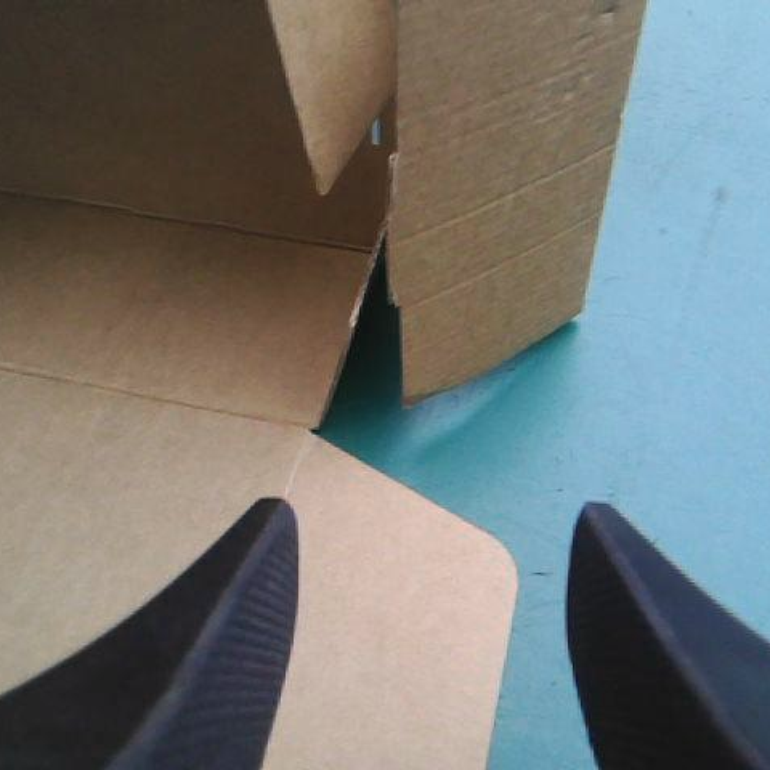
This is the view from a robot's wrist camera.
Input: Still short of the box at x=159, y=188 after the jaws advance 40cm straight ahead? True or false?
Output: False.
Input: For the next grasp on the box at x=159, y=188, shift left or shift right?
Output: left
